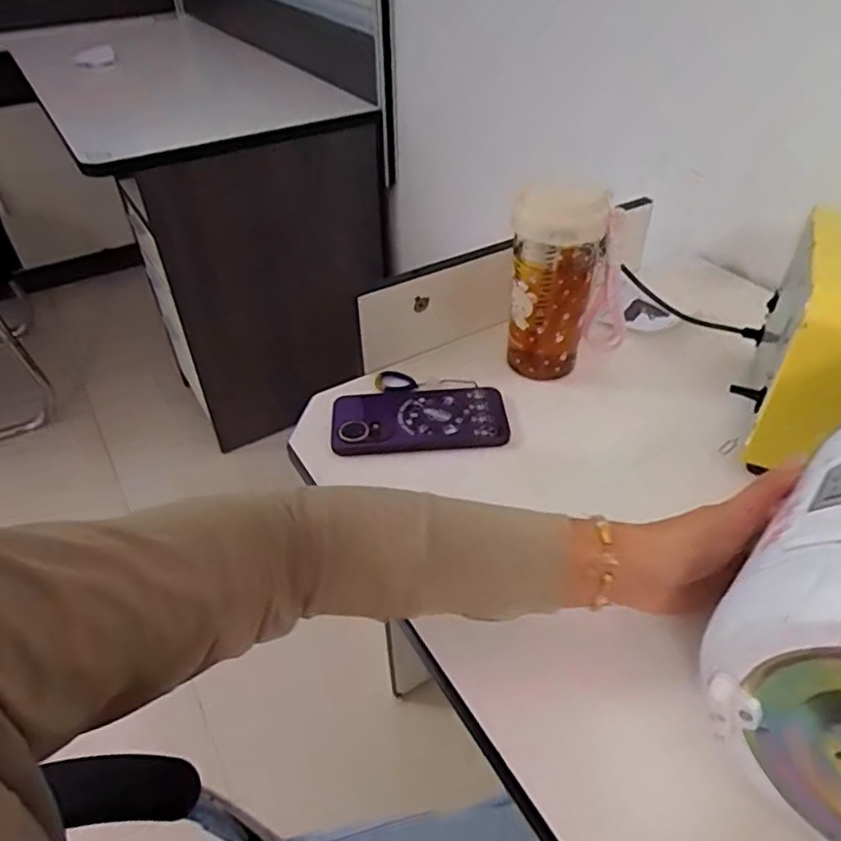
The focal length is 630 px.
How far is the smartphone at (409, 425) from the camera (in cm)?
58.8
